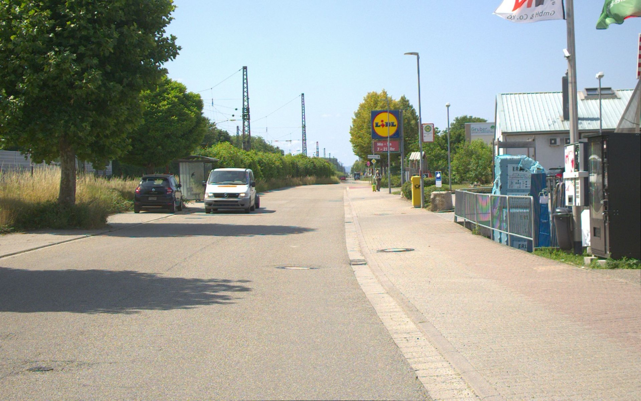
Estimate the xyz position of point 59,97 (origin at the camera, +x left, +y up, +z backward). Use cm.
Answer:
(735, 280, -3246)

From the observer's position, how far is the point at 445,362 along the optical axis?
31.3 ft

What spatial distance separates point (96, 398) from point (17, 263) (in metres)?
13.2

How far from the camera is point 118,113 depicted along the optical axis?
3323 cm

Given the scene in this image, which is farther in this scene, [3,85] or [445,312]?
[3,85]

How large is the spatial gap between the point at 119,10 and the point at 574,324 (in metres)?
23.4

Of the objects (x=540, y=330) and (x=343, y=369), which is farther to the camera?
(x=540, y=330)

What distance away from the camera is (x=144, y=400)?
7.89 meters

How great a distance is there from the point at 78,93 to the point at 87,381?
2400cm

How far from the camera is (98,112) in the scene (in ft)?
107

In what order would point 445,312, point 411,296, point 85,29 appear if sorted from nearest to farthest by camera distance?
point 445,312
point 411,296
point 85,29

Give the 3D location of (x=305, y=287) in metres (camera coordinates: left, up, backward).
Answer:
(0.18, -1.30, -16.42)

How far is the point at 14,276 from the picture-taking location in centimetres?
1810

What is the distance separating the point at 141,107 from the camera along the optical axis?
35.9 meters

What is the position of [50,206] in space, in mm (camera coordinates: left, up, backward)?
(8056, -290, -34361)

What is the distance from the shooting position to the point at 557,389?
26.4 ft

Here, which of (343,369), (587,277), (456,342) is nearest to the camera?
(343,369)

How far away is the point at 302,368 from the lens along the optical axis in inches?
370

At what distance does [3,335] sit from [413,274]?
8.08 metres

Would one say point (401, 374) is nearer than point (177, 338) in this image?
Yes

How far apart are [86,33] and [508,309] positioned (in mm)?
21677

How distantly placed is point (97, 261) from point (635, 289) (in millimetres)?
10551

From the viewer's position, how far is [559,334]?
420 inches
